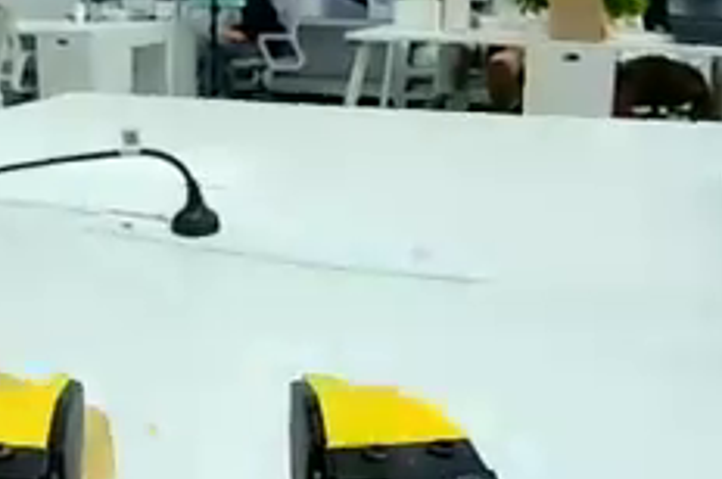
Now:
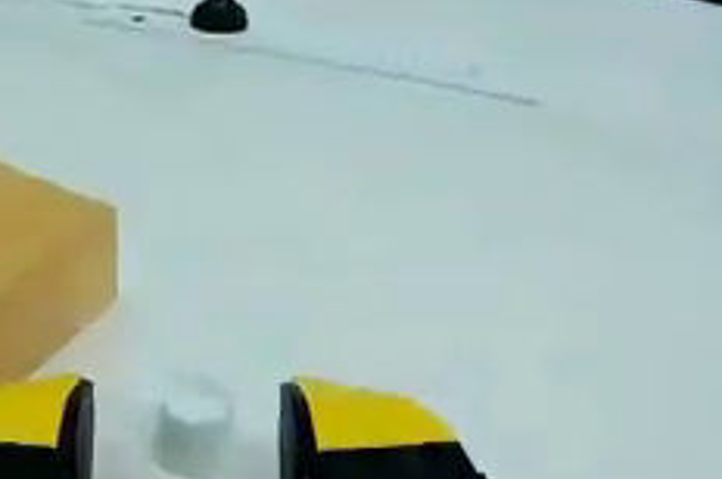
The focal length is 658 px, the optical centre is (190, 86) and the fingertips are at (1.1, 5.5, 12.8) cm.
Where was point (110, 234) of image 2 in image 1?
[108, 432]
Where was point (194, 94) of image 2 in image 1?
[178, 300]
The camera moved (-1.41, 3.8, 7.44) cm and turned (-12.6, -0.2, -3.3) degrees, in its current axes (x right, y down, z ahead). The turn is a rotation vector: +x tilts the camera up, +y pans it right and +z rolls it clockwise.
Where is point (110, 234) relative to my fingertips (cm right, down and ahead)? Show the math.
Match in image 1: (108, 432)
Lens distortion: too large to triangulate
Depth ≈ 16.2 cm
Right of the camera = (x − centre x) × depth ÷ focal length = (110 − 190) × 16.2 ÷ 658 = -2.0 cm
Down from the camera = (y − centre y) × depth ÷ focal length = (234 − 86) × 16.2 ÷ 658 = 3.6 cm
Offset = (right, down, depth) − fingertips = (-2.0, 3.6, 16.2) − (1.1, 5.5, 12.8) = (-3.1, -1.9, 3.4) cm
Between the fingers? no
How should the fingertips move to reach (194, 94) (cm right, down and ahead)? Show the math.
Match in image 1: (178, 300)
Lens distortion: too large to triangulate
Depth ≈ 31.4 cm
Right of the camera = (x − centre x) × depth ÷ focal length = (194 − 190) × 31.4 ÷ 658 = 0.2 cm
Down from the camera = (y − centre y) × depth ÷ focal length = (94 − 86) × 31.4 ÷ 658 = 0.4 cm
Offset = (right, down, depth) − fingertips = (0.2, 0.4, 31.4) − (1.1, 5.5, 12.8) = (-0.9, -5.1, 18.6) cm
Between the fingers? no
